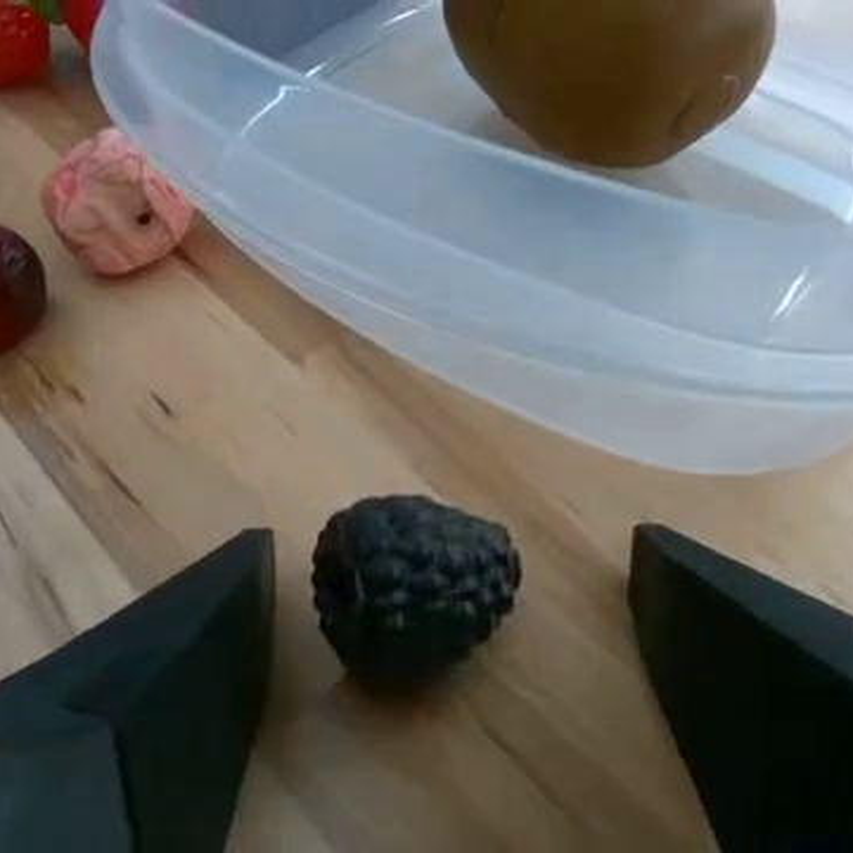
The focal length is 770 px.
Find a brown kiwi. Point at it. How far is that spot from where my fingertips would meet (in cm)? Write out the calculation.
Where the fingertips would meet: at (465, 561), depth ≈ 10.9 cm
Brown kiwi: at (614, 74), depth ≈ 13.8 cm
Ahead = object depth - fingertip depth = 13.8 - 10.9 = 2.9 cm
Right of the fingertips ≈ 3.0 cm
Down from the fingertips ≈ -8.3 cm
Straight-line distance = √(ahead² + right² + down²) = √(2.9² + 3.0² + (-8.3)²) = 9.3 cm
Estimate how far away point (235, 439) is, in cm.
12.5
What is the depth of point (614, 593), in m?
0.11
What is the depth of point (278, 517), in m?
0.12
